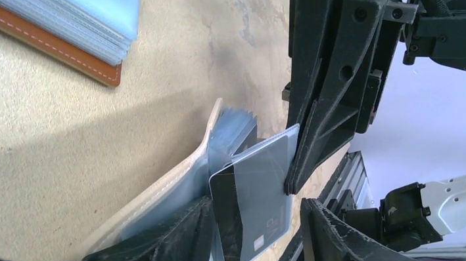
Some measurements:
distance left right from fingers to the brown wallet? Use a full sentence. For the fingers to line up with the brown wallet, the hand should shift 4.4 in to the left.
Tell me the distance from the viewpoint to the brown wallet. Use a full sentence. The brown wallet is at a depth of 5.2 in.
